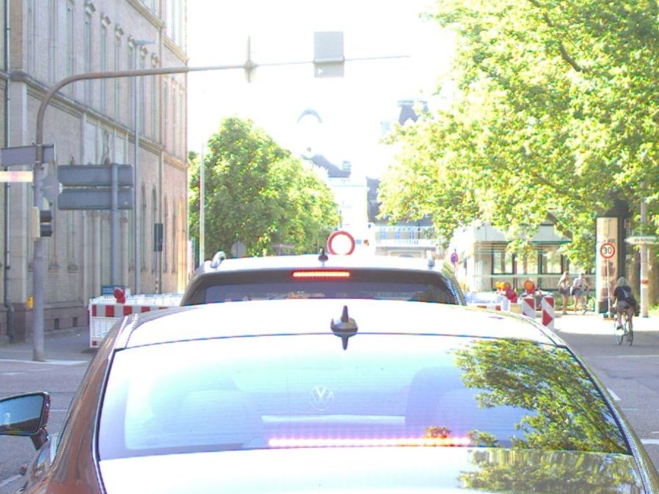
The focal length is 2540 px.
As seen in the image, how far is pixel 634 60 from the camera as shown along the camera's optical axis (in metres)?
68.2

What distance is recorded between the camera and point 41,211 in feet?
187

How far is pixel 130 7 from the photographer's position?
239 feet

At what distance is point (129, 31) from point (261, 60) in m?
25.5

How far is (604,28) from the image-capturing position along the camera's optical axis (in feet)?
238

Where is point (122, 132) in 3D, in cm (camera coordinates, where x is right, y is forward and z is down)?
(-567, 7030, -312)

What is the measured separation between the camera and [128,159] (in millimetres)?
72746

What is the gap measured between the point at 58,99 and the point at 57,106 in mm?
578

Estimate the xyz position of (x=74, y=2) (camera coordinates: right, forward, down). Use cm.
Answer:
(-624, 6289, -595)

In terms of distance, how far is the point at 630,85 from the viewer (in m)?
75.3

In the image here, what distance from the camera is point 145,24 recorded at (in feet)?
247

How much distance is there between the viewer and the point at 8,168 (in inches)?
1907

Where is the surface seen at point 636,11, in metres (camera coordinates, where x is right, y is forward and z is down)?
(7.93, 65.55, -6.05)

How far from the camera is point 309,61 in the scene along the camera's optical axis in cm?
4802

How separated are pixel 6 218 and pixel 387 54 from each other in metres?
10.6
